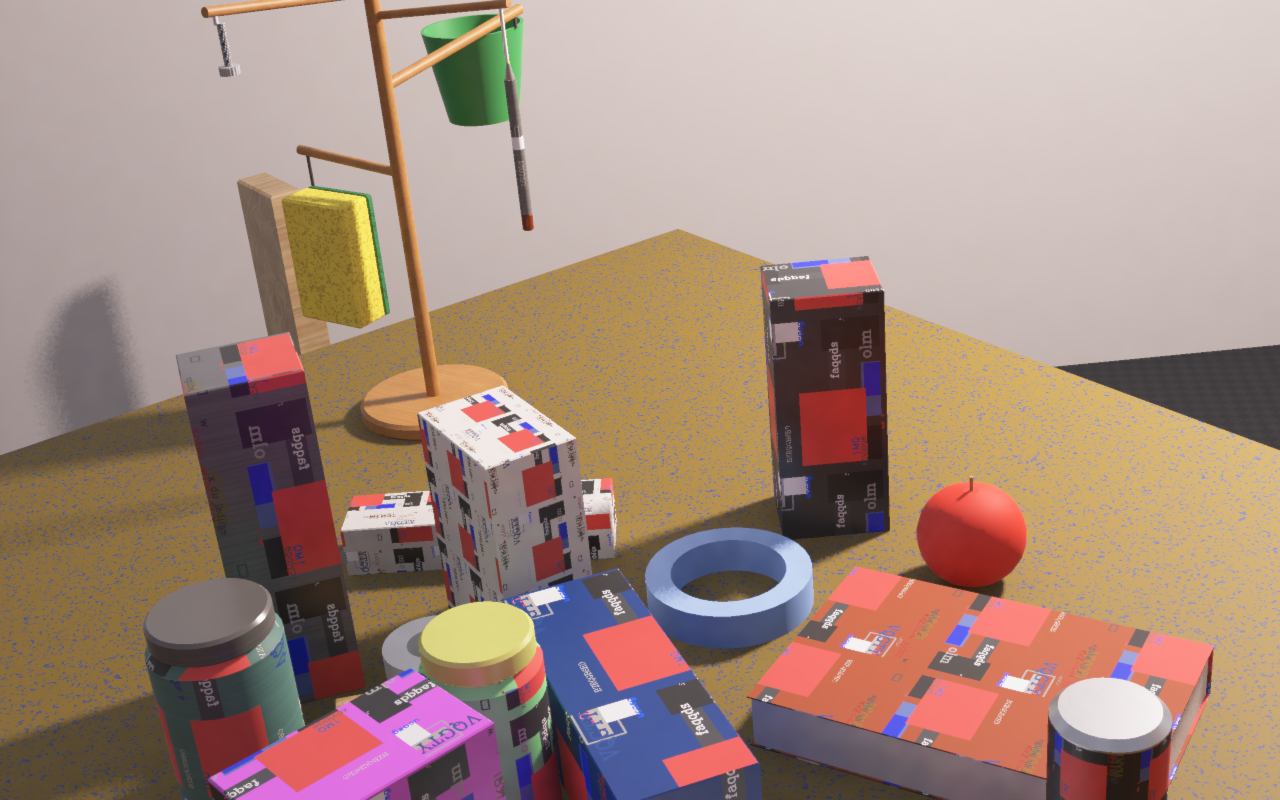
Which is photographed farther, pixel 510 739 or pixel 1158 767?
pixel 510 739

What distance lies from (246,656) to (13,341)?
2.67m

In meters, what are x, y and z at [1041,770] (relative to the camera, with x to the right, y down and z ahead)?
(0.207, 0.191, 0.836)

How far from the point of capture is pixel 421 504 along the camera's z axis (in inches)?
45.20

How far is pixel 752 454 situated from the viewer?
4.109ft

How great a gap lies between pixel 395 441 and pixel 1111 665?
635 mm

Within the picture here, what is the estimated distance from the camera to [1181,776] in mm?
874

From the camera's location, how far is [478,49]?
1369mm

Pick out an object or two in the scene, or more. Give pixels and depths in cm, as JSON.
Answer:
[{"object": "jar", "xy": [219, 677], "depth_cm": 86.0}, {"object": "bolt", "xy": [228, 64], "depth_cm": 111.6}]

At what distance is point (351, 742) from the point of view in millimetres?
693

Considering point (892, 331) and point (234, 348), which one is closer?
point (234, 348)

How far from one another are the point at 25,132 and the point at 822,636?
2601 mm

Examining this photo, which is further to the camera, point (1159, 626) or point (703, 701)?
point (1159, 626)

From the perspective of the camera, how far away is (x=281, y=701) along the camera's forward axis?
89.2 centimetres

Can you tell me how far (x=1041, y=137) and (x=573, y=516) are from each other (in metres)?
2.45

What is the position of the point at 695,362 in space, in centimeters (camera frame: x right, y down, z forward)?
(4.9, -3.3, 141.7)

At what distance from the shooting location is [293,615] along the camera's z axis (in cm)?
97.9

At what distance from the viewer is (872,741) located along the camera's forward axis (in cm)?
88.3
